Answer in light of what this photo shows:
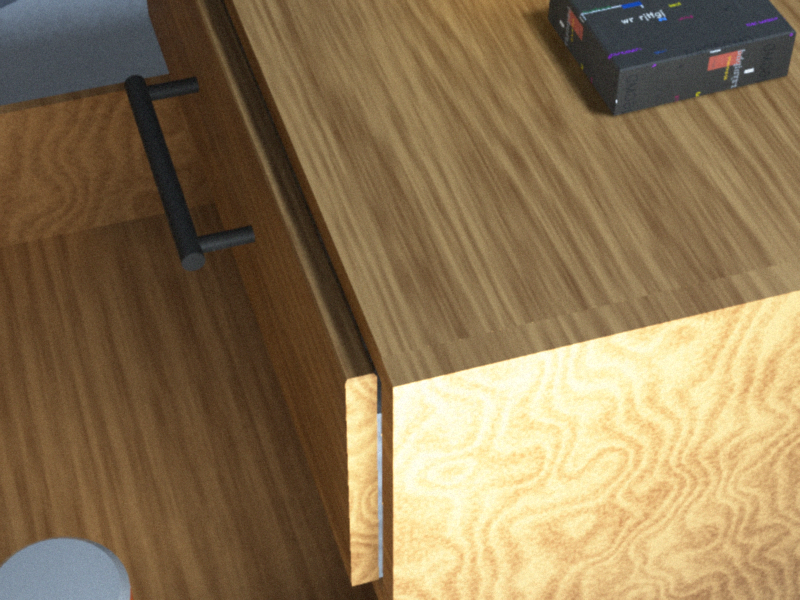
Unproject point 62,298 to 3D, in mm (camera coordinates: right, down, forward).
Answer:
(-210, -1, 1027)

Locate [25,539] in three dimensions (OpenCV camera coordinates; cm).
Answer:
(-20.4, 13.0, 90.1)

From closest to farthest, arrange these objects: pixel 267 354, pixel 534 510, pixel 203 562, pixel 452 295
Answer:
1. pixel 452 295
2. pixel 534 510
3. pixel 203 562
4. pixel 267 354

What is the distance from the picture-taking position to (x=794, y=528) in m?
0.74

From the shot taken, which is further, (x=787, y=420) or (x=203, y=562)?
(x=203, y=562)

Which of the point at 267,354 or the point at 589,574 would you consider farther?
the point at 267,354

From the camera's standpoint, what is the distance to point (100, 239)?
106.4 centimetres

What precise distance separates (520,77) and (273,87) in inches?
4.14

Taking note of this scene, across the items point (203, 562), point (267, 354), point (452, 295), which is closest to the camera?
point (452, 295)

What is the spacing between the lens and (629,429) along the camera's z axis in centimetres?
64.6

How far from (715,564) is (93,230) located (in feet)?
1.64

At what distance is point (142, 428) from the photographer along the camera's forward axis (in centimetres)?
95.5

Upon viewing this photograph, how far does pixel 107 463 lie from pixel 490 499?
13.83 inches

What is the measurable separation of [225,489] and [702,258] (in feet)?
1.26

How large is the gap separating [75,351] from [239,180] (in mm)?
278

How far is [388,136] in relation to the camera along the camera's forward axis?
67.8 cm

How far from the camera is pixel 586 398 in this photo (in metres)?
0.62

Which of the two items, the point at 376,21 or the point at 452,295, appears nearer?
the point at 452,295

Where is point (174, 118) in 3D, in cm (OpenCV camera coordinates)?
(-14.0, -11.3, 103.0)

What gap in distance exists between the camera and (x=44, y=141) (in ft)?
3.32

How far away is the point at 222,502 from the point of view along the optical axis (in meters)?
0.92

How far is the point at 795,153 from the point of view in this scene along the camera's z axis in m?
0.67

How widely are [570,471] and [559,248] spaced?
0.09 meters
